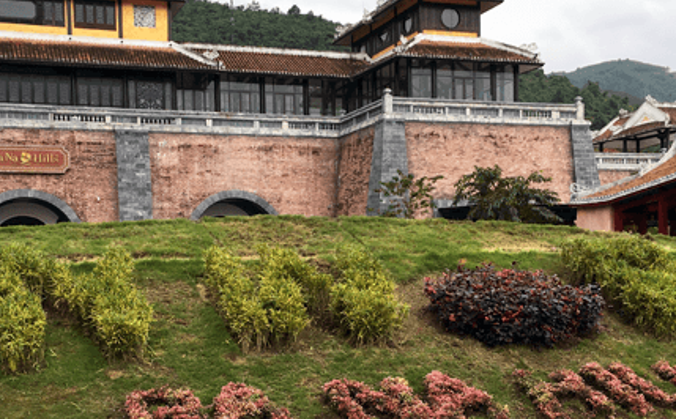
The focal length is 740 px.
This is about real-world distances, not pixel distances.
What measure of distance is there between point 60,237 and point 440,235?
787cm

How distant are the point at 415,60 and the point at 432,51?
81cm

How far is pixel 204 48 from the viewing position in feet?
105

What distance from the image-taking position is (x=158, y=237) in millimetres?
14386

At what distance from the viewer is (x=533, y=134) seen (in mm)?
30201

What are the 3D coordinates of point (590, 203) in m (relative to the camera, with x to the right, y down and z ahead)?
(7.96, -0.17, 23.86)

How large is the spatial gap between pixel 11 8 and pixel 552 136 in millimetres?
21989

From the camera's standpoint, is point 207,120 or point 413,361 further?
point 207,120

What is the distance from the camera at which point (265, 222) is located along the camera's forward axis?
16.0 meters

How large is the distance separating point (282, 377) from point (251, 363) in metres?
0.53

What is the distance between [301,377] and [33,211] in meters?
21.8

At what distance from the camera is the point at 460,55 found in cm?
3126

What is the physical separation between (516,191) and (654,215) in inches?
269

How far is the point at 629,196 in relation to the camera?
22.1 m

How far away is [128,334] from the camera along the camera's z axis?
8.95 m

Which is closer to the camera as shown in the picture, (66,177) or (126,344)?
(126,344)

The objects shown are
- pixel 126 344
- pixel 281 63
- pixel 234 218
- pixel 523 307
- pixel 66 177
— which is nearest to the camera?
pixel 126 344

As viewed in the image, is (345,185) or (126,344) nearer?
(126,344)

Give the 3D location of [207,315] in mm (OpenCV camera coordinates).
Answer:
(-1910, 1553, 10637)

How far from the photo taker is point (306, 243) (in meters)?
14.6

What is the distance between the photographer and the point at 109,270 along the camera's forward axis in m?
11.3

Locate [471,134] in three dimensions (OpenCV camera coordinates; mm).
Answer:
(5229, -2929, 29310)

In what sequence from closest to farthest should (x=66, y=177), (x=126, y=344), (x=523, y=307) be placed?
(x=126, y=344) < (x=523, y=307) < (x=66, y=177)
